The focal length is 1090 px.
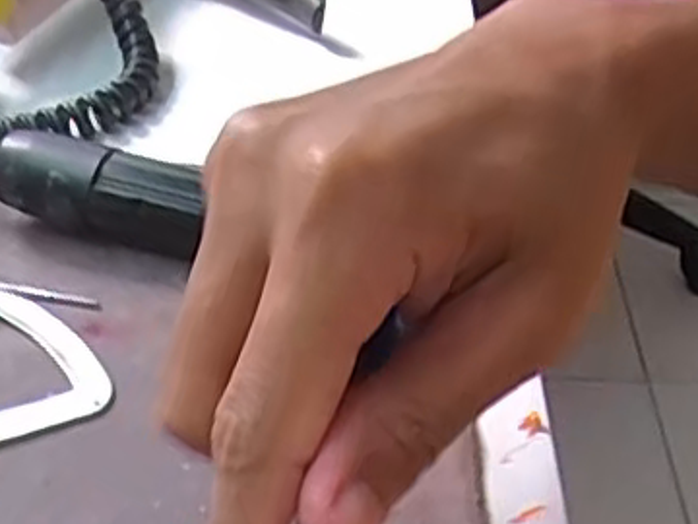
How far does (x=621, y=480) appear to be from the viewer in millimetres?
1193

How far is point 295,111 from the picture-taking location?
0.20 metres

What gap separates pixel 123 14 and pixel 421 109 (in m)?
0.26

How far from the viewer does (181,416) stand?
0.667ft

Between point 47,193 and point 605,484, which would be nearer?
point 47,193

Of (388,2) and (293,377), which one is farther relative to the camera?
(388,2)

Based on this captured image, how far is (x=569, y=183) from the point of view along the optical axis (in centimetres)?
20.8

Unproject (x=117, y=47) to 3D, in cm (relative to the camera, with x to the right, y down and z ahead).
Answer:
(-9.3, -8.6, 43.0)

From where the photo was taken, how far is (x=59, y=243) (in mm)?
339

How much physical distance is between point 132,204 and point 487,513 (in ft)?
0.46

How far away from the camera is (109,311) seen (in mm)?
317

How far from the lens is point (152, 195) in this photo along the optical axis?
32.6cm

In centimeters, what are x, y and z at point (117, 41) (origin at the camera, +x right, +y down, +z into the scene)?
(-9.4, -8.9, 43.1)

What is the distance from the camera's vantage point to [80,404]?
286mm

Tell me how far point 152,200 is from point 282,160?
0.14 metres

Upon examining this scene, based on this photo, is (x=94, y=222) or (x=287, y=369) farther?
(x=94, y=222)

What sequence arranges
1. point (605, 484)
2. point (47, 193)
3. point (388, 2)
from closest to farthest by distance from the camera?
point (47, 193) → point (388, 2) → point (605, 484)

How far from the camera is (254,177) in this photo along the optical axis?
0.639ft

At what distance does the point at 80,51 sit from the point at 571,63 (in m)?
0.26

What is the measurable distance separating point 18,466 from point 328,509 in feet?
0.39

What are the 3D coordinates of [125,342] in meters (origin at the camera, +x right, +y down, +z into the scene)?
(-0.064, 0.023, 0.307)

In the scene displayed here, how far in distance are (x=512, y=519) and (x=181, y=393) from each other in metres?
0.10

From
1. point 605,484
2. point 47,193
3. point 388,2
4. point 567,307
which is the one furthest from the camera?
point 605,484
